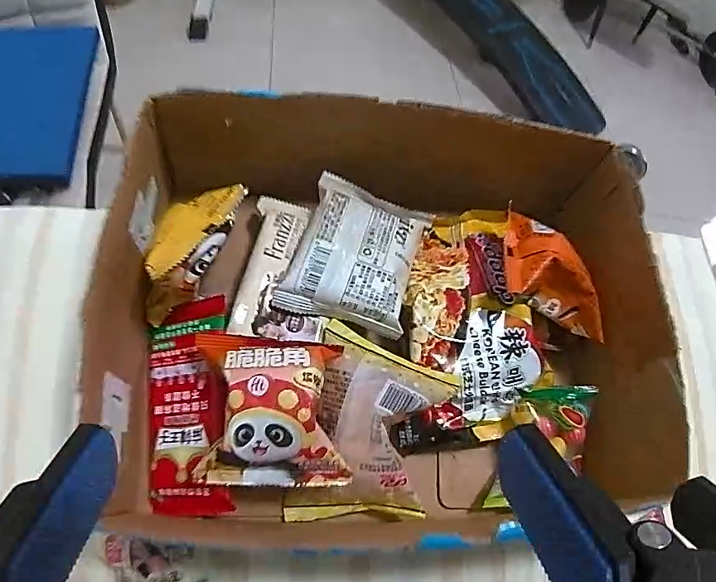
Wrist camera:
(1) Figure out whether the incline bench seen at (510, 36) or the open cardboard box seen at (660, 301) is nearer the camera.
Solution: the open cardboard box
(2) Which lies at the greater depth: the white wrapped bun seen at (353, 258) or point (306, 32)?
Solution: point (306, 32)
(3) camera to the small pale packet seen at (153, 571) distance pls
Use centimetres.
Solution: 25.7cm
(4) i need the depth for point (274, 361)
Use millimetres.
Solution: 269mm
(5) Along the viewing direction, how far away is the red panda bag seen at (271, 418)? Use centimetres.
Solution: 25.1cm
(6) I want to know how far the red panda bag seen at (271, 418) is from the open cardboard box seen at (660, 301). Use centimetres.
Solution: 24.3cm
